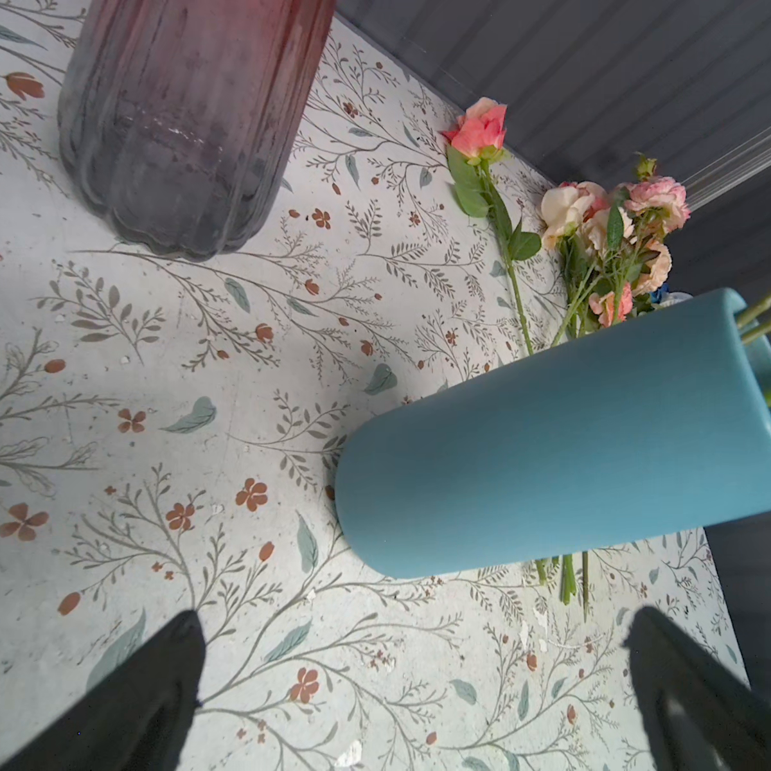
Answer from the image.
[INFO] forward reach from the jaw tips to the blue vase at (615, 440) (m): 0.059
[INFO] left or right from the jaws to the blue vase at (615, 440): right
